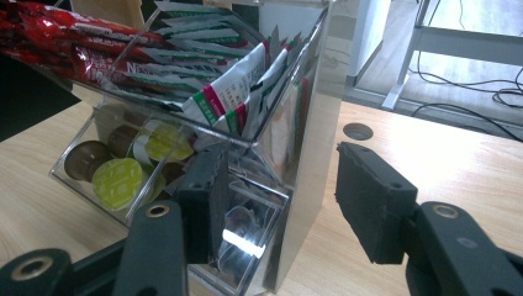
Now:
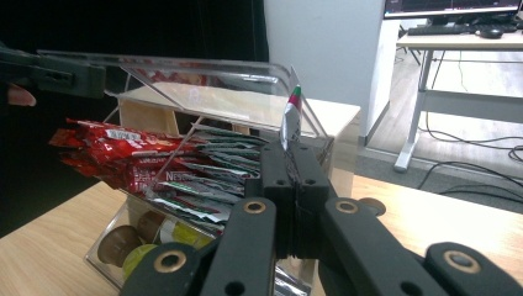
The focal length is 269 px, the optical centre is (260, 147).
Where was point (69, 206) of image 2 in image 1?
[37, 131]
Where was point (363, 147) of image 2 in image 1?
[351, 87]
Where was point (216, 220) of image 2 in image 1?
[185, 107]
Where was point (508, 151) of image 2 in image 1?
[493, 94]
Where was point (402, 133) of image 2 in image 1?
[392, 75]
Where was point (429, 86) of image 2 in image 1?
[426, 23]
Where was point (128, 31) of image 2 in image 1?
out of view
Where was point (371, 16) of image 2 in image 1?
out of view
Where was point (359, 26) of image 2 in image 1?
out of view
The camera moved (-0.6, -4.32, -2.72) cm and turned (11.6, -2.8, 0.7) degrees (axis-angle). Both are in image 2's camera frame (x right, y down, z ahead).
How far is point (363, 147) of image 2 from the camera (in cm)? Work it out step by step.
Same point in image 1: (351, 87)
Lens distortion: small
With the camera's turn undone = (351, 87) rotated by (-11.6, 2.8, -0.7) degrees = (363, 141)
Parallax in y = 141 - 147 = -6 px, too small to triangulate
Depth ≈ 188.3 cm
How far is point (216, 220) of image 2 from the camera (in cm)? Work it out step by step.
Same point in image 1: (185, 107)
Lens distortion: small
With the camera's turn undone = (185, 107) rotated by (-11.6, 2.8, -0.7) degrees = (199, 163)
Parallax in y = 163 - 220 = -57 px
Pixels from centre = 163 - 147 = 16 px
Depth = (focal length × move down - pixels from centre × move ahead) / parallax = (269 × (-4.32) - 16 × (-2.72)) / (-57) = (-1162.08 - (-43.52)) / (-57) = -1118.56 / (-57) = 19.6 cm
